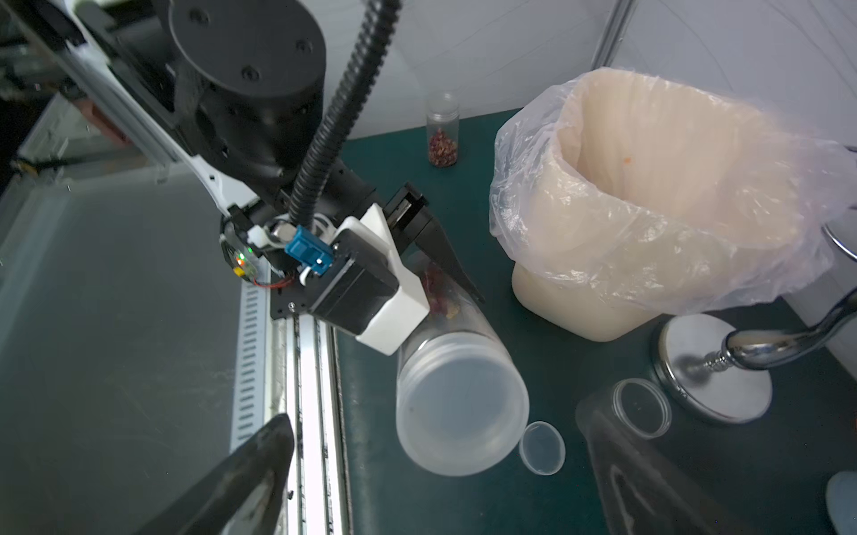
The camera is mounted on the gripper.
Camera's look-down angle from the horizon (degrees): 59 degrees
